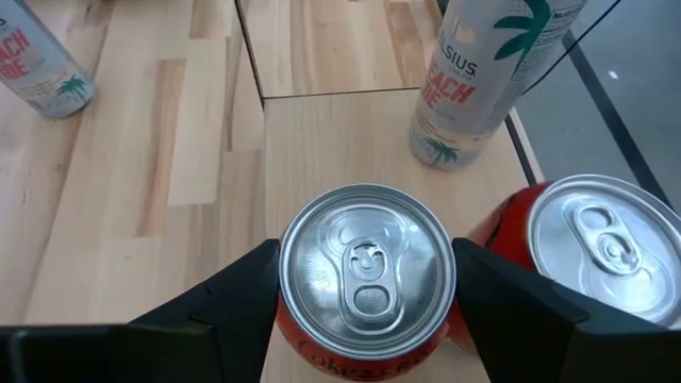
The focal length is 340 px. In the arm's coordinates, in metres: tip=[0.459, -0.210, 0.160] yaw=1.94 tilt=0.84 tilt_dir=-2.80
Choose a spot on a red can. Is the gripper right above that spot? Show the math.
Red can: at (365, 279)
Spot straight below the gripper: (371, 252)
Offset right in the picture ≈ -0.003 m
Offset up in the picture ≈ -0.011 m
Picture right, in the arm's axes = (cos(yaw), sin(yaw)) = (cos(1.94), sin(1.94)) = (-0.361, 0.933)
Picture up, in the arm's axes = (-sin(yaw), cos(yaw)) = (-0.933, -0.361)
Move = offset right × picture right + offset up × picture up = -0.003 × (-0.361, 0.933) + (-0.011) × (-0.933, -0.361) = (0.011, 0.001) m
New position = tip + move = (0.459, -0.210) + (0.011, 0.001) = (0.470, -0.209) m
Distance to move = √(0.011² + 0.001²) = 0.011 m
Lined up (within 0.02 m)? 0.011 < 0.02, so yes
